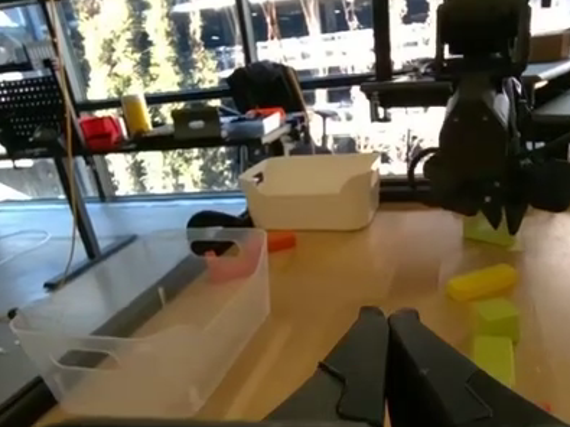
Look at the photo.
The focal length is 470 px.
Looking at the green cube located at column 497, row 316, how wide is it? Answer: 3.9 cm
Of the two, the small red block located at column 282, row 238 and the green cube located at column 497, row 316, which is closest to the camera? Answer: the green cube
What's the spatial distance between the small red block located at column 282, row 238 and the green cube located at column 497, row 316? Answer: 33.2 cm
